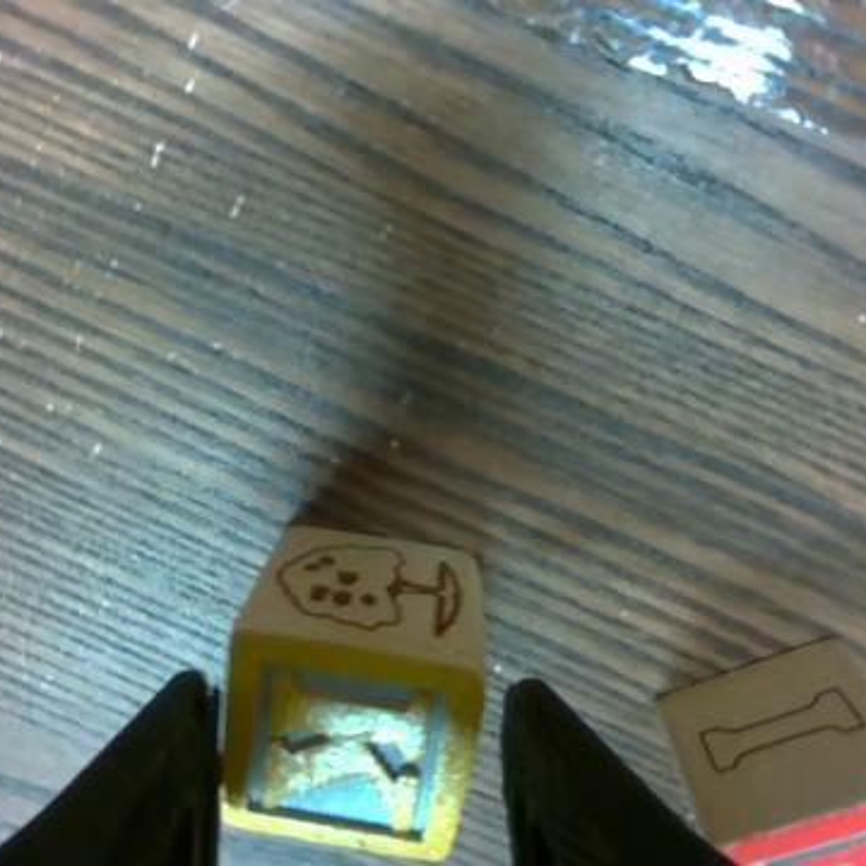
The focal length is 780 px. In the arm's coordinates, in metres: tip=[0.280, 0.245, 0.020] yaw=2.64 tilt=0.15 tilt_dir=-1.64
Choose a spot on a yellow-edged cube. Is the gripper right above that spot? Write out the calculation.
Yellow-edged cube: at (357, 636)
Where the gripper would land: (378, 716)
Offset right in the image ≈ -0.002 m
Offset up in the image ≈ 0.012 m
Image right, in the arm's axes = (cos(yaw), sin(yaw)) = (cos(2.64), sin(2.64)) = (-0.877, 0.481)
Image up, in the arm's axes = (-sin(yaw), cos(yaw)) = (-0.481, -0.877)
Move = offset right × image right + offset up × image up = -0.002 × (-0.877, 0.481) + 0.012 × (-0.481, -0.877) = (-0.004, -0.011) m
New position = tip + move = (0.280, 0.245) + (-0.004, -0.011) = (0.276, 0.234) m
Distance to move = √((-0.004)² + (-0.011)²) = 0.012 m
Lined up (within 0.02 m)? 0.012 < 0.02, so yes
